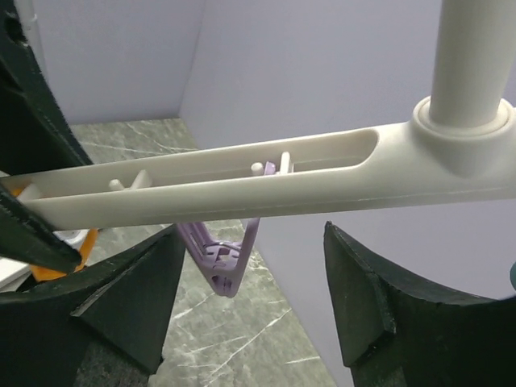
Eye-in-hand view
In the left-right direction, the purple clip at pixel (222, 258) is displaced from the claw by 1.2 cm to the left.
